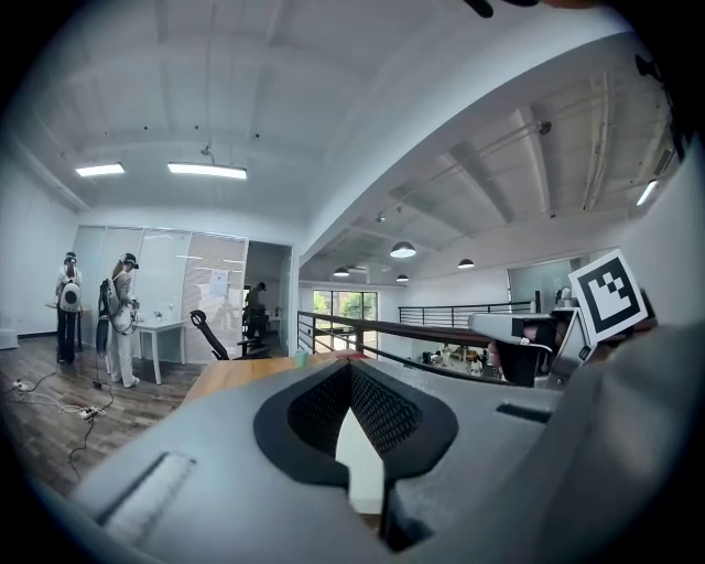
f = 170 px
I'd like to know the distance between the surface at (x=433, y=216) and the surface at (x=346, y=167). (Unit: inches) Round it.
Somewhere around 131 in.
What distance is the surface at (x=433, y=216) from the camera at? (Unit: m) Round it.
It's 4.22 m away.
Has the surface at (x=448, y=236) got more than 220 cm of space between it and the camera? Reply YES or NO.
YES
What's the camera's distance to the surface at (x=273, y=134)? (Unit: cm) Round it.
Estimated at 199 cm.
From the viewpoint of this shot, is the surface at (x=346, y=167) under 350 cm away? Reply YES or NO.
YES
